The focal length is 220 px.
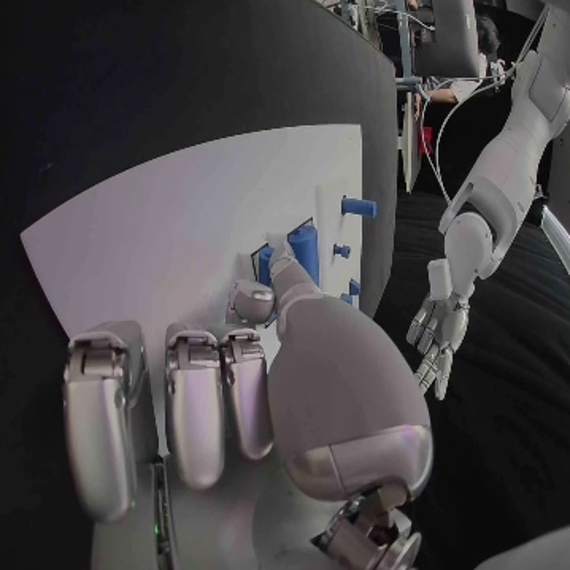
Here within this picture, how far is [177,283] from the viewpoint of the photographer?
0.384 ft

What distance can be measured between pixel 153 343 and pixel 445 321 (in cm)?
40.3

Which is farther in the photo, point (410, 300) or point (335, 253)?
point (410, 300)

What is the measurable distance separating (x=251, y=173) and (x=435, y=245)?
1677mm

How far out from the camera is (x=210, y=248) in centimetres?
13.3

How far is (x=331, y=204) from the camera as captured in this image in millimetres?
246

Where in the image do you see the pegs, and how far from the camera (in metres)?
(358,208), 0.249 metres

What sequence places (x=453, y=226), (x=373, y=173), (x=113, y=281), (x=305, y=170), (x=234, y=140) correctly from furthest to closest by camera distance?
1. (x=373, y=173)
2. (x=453, y=226)
3. (x=305, y=170)
4. (x=234, y=140)
5. (x=113, y=281)

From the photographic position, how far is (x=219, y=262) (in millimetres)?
141

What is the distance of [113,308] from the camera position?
0.087 metres

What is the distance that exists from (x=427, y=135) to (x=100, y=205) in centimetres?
214.0

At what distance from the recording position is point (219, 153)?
0.415ft

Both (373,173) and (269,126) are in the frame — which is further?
(373,173)

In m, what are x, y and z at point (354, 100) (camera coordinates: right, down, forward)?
(0.110, -0.228, 0.277)

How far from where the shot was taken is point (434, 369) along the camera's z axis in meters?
0.307

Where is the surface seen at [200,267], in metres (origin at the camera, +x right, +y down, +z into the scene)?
(-0.053, -0.009, 0.129)

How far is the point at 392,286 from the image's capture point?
4.033 feet

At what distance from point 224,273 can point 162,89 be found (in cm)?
10.3
